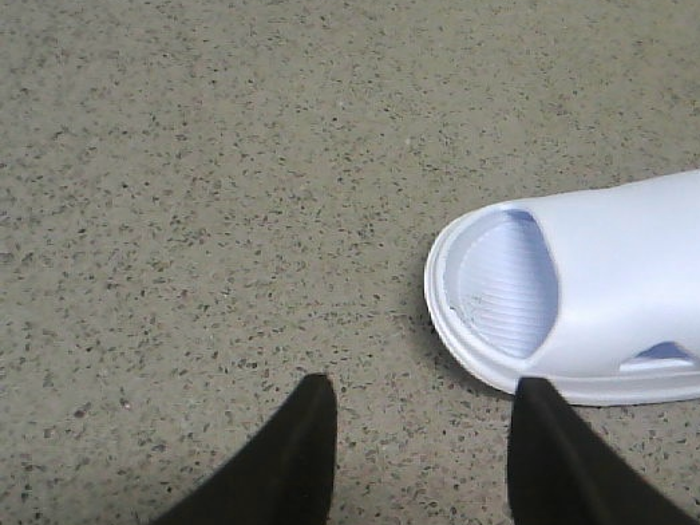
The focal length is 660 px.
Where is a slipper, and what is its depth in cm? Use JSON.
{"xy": [644, 291], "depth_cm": 25.3}
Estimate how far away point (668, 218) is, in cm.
26.9
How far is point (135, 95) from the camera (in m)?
0.333
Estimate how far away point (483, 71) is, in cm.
39.2
